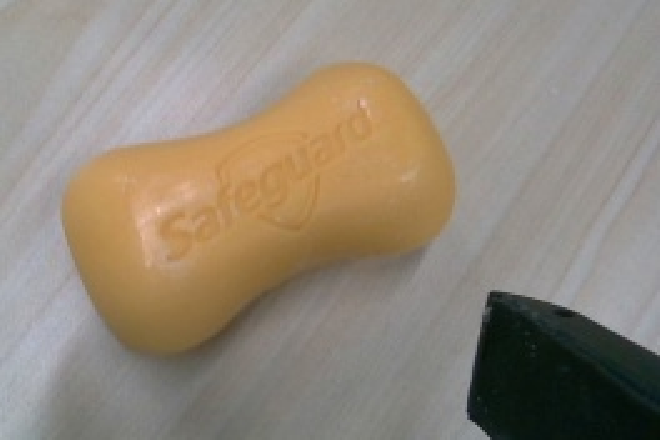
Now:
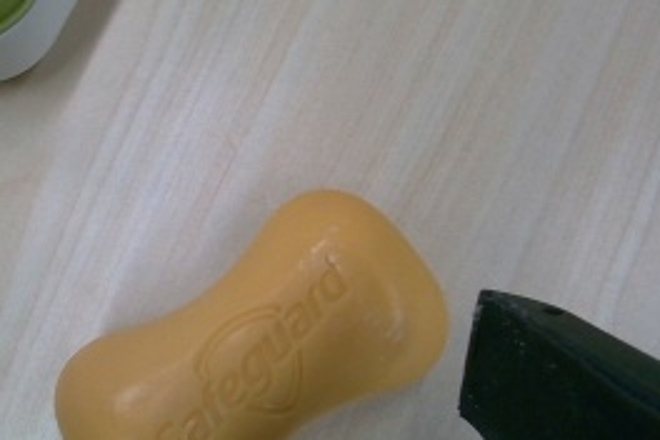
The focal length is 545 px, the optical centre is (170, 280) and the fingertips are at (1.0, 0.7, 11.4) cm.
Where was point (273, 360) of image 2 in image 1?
[292, 179]
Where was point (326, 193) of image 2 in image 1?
[365, 64]
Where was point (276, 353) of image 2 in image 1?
[296, 173]
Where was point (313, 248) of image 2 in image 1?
[348, 91]
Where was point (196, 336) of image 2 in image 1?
[221, 147]
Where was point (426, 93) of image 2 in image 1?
[462, 24]
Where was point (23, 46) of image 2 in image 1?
out of view
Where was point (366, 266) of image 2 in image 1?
[394, 117]
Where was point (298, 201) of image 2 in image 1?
[337, 66]
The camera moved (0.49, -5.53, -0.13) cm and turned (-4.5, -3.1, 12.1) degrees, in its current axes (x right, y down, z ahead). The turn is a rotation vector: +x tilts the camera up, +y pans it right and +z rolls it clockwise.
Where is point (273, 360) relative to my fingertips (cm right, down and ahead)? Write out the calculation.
Match in image 1: (292, 179)
Lens distortion: small
With the camera's turn undone = (292, 179) rotated by (4.5, 3.1, -12.1) degrees = (297, 105)
Parallax in y = 105 - 360 = -255 px
Pixels from centre = 105 - 280 = -175 px
Depth = (focal length × move down - pixels from centre × move ahead) / parallax = (545 × (-5.53) - (-175) × (-0.13)) / (-255) = (-3013.85 - 22.75) / (-255) = -3036.6 / (-255) = 11.9 cm
Right of the camera = (x - centre x) × depth / focal length = (273 - 170) × 11.9 / 545 = 2.2 cm
Down from the camera = (y - centre y) × depth / focal length = (360 - 280) × 11.9 / 545 = 1.7 cm
Offset = (right, down, depth) - fingertips = (2.2, 1.7, 11.9) - (1.0, 0.7, 11.4) = (1.2, 1.0, 0.5) cm
Between the fingers? maybe
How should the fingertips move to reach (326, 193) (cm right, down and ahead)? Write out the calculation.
Match in image 1: (365, 64)
Lens distortion: small
With the camera's turn undone = (365, 64) rotated by (4.5, 3.1, -12.1) degrees = (349, -34)
Parallax in y = -34 - 193 = -227 px
Pixels from centre = -34 - 280 = -314 px
Depth = (focal length × move down - pixels from centre × move ahead) / parallax = (545 × (-5.53) - (-314) × (-0.13)) / (-227) = (-3013.85 - 40.82) / (-227) = -3054.67 / (-227) = 13.5 cm
Right of the camera = (x - centre x) × depth / focal length = (326 - 170) × 13.5 / 545 = 3.9 cm
Down from the camera = (y - centre y) × depth / focal length = (193 - 280) × 13.5 / 545 = -2.2 cm
Offset = (right, down, depth) - fingertips = (3.9, -2.2, 13.5) - (1.0, 0.7, 11.4) = (2.9, -2.9, 2.1) cm
Between the fingers? no
